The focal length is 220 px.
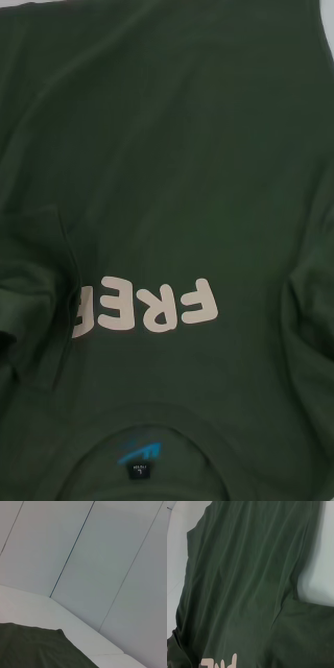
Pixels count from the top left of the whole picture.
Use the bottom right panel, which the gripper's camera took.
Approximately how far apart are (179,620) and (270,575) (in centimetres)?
35.9

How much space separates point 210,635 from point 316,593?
23.8 cm

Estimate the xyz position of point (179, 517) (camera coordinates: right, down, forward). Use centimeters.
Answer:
(-32.1, -30.3, 101.8)

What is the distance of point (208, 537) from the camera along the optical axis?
56.5 centimetres

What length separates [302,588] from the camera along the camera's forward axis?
0.268 meters

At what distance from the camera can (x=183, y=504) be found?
102.4 cm

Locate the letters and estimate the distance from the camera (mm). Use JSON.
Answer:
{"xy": [234, 665], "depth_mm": 334}

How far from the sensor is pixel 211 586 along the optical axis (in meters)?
0.466

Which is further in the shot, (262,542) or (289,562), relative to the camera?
(262,542)

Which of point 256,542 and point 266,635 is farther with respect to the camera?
point 256,542

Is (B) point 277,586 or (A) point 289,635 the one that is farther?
(B) point 277,586

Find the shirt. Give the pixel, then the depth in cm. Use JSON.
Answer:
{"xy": [251, 588], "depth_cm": 35.5}

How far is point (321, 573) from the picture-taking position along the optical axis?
25.1 centimetres

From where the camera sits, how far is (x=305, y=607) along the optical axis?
25.2cm

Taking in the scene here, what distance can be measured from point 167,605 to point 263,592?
1.783 feet

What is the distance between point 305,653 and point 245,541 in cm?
24.5

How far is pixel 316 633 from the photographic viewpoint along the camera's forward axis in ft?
0.756

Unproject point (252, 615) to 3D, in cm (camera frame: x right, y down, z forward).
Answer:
(0.3, 4.6, 33.0)

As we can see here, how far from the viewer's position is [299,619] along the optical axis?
253 mm
